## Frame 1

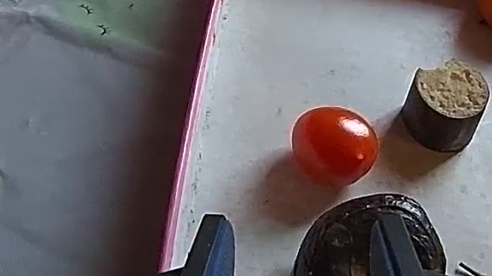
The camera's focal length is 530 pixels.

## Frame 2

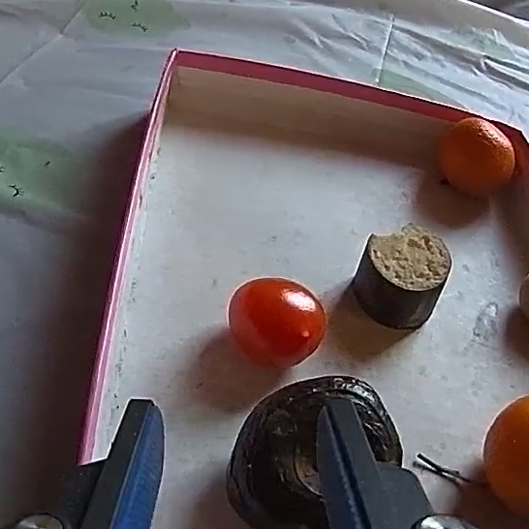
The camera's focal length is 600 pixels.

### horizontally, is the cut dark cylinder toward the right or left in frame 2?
right

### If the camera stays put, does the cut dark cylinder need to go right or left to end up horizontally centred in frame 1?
left

